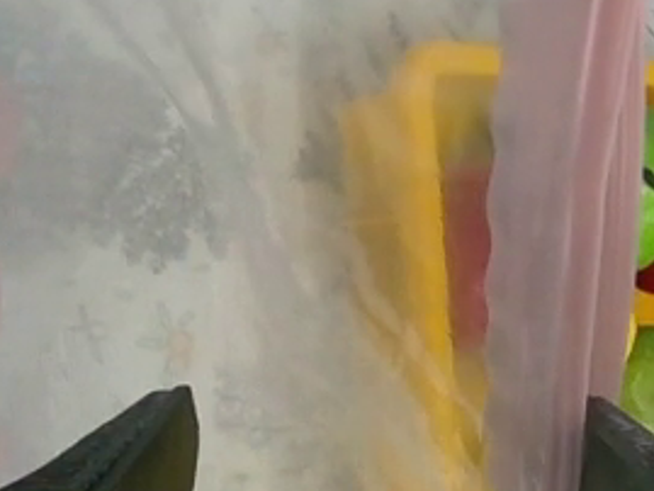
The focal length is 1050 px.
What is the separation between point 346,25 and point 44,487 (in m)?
0.35

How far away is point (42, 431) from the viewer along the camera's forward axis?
0.35 metres

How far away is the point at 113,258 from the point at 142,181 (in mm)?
30

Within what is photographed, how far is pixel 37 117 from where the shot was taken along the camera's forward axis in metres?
0.35

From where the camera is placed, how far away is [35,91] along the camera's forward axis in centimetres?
35.4

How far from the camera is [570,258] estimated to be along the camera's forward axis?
146mm

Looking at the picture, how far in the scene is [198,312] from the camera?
0.39 m

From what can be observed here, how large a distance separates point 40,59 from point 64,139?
27 mm

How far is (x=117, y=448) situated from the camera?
0.392 ft

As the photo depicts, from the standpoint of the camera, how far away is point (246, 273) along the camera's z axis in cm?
40.0

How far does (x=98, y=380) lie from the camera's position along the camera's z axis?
1.188 ft

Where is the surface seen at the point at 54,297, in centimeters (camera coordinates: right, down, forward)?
(-9.0, 1.8, 35.4)

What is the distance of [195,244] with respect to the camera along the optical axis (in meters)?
0.39

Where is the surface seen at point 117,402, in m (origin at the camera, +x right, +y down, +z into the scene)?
(-0.072, 0.055, 0.366)

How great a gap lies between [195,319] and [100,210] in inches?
2.08

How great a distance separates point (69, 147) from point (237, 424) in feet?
0.39

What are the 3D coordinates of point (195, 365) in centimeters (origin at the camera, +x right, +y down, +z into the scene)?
(-4.7, 4.4, 38.4)
